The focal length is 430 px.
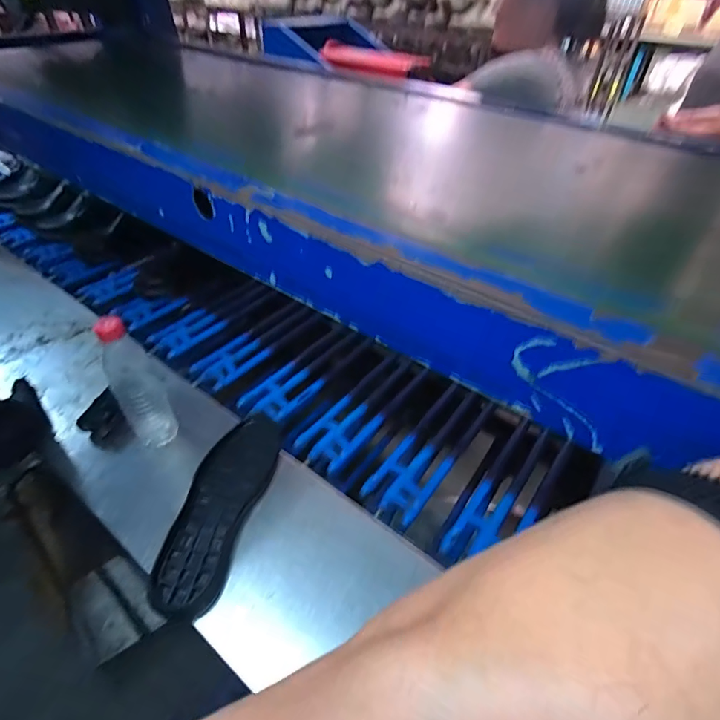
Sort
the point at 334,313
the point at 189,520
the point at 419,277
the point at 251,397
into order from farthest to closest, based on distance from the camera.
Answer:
1. the point at 251,397
2. the point at 189,520
3. the point at 334,313
4. the point at 419,277

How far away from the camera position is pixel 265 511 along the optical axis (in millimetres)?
604

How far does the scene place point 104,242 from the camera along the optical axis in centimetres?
111.6

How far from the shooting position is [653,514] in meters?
0.135

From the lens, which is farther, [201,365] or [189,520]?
[201,365]

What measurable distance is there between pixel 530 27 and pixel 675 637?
129.8 centimetres

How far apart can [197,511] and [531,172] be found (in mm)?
1227

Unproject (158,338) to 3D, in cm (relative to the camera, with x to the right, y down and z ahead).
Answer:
(-43.1, -4.7, 92.1)

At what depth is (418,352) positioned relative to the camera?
33.6cm

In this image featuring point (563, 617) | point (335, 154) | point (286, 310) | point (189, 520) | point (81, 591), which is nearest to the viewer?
point (563, 617)

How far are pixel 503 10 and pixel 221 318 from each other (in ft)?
3.264

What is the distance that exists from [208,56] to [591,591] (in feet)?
4.795

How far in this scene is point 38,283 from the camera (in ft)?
3.335

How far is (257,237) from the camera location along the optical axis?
378 millimetres

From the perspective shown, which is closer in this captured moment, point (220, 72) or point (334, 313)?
point (334, 313)

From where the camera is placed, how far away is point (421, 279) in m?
0.287

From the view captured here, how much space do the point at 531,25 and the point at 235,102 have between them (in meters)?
0.852

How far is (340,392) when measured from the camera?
2.730 ft

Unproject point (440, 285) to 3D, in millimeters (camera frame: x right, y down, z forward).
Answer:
(53, -49, 282)

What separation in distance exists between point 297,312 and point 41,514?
3.040 feet

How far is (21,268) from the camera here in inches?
43.42

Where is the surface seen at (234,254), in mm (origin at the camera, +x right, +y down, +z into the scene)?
(-121, -103, 418)

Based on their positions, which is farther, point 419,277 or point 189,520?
point 189,520
